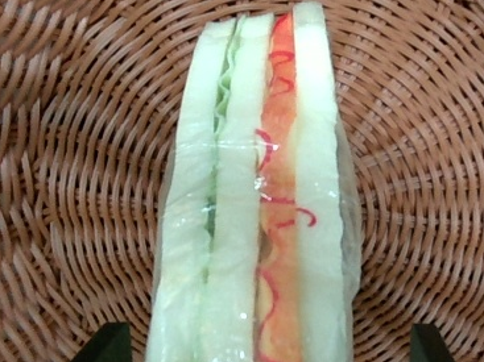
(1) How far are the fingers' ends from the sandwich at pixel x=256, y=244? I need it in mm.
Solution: 46
